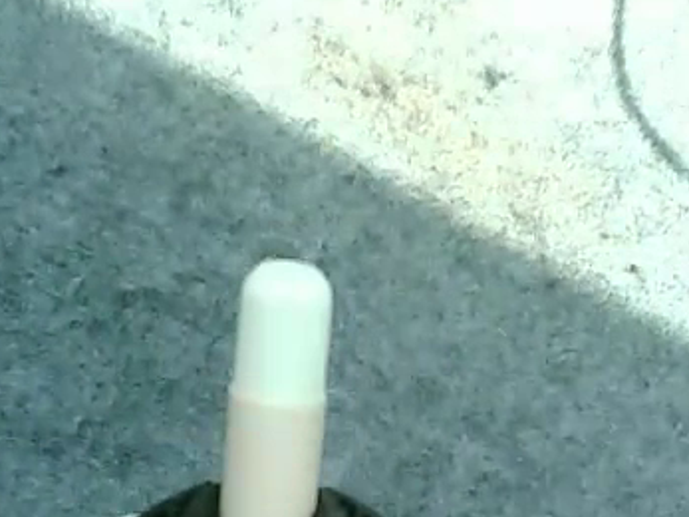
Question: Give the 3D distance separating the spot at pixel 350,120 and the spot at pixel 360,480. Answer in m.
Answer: I'd say 0.091 meters.

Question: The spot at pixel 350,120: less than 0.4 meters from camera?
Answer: Yes.

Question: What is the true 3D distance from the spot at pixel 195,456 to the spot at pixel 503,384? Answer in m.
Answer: My estimate is 0.081 meters.

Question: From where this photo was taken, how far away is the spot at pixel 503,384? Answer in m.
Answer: I'd say 0.228 meters.

